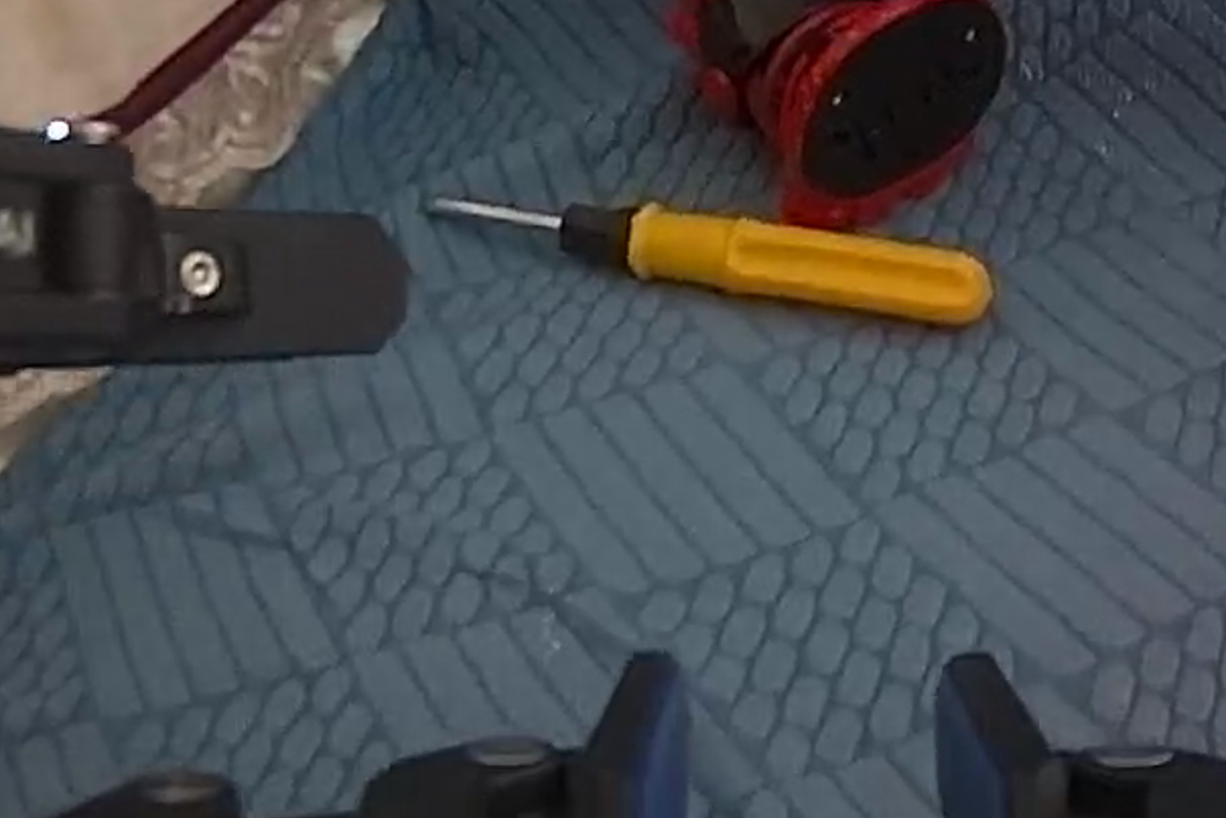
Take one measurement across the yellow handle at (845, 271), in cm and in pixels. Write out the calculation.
Physical size: about 9.8 cm
Endpoints: (631, 239), (992, 294)
Size in pixels = sqrt((992 - 631)^2 + (294 - 239)^2) = 365 px
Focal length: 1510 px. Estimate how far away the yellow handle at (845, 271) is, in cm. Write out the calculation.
Distance = focal length * physical size / size in pixels = 1510 * 9.8 / 365 = 40.5 cm
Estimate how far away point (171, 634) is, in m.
0.337
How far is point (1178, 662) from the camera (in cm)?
31.5
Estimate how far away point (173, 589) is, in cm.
34.6
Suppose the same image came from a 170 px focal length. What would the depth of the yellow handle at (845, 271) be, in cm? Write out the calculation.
Distance = focal length * physical size / size in pixels = 170 * 9.8 / 365 = 4.6 cm
